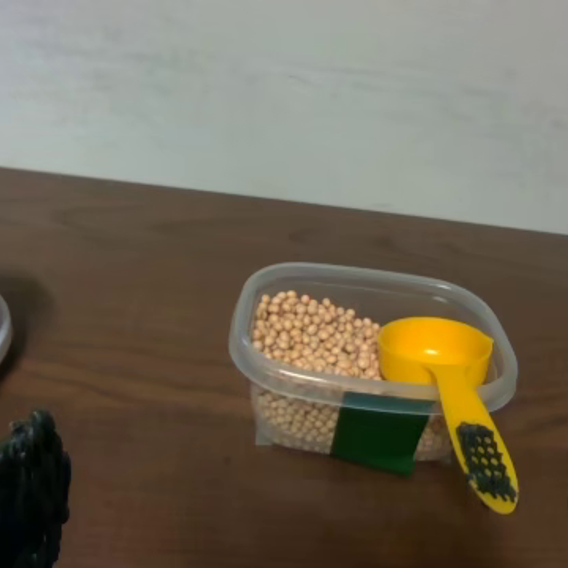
The axial distance from the jaws to the yellow scoop @ (434, 349) is 19 centimetres.
Measured sideways from the fingers, the position of the yellow scoop @ (434, 349) is 7 centimetres right.
